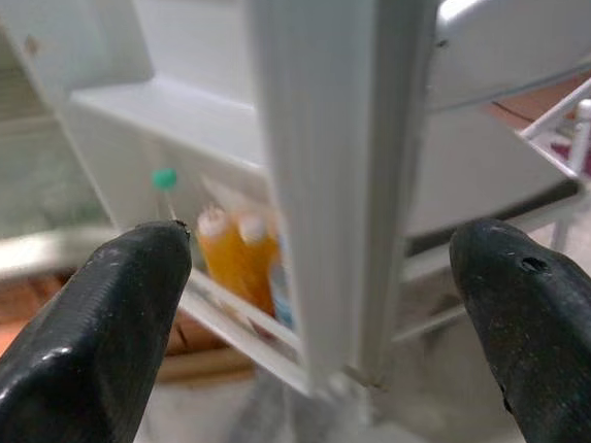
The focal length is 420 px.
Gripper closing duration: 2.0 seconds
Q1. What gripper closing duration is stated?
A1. 2.0 seconds

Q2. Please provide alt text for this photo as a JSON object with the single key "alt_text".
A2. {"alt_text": "A blurry view between two black gripper fingers of a white door with bottles held in its shelf."}

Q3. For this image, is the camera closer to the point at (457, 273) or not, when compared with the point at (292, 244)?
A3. yes

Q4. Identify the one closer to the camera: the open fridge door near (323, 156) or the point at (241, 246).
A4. the open fridge door near (323, 156)

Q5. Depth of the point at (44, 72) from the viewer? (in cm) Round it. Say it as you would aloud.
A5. forty-four centimetres

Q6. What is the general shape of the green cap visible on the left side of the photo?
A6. Roughly cylindrical

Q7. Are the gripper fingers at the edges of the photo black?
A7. Yes, they are black.

